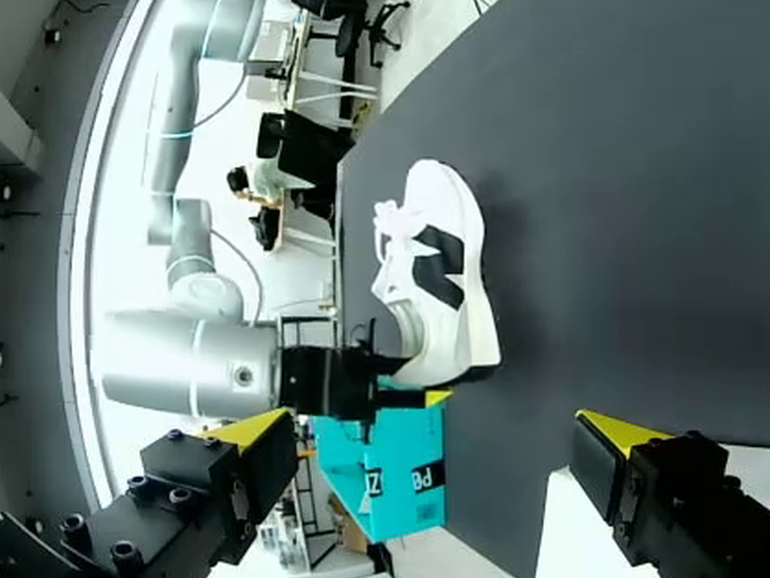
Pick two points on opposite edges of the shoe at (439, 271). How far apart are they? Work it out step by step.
Physical size ≈ 12.3 cm
Endpoints: (375, 280), (479, 266)
Apparent size = √((479 − 375)² + (280 − 266)²) = 105 px
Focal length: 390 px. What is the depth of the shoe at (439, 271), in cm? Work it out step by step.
Depth = focal length × physical size ÷ apparent size = 390 × 12.3 ÷ 105 = 45.7 cm
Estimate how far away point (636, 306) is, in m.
0.37
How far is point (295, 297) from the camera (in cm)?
338.6
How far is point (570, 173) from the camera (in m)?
0.45
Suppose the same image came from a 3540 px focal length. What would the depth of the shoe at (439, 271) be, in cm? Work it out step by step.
Depth = focal length × physical size ÷ apparent size = 3540 × 12.3 ÷ 105 = 414.7 cm
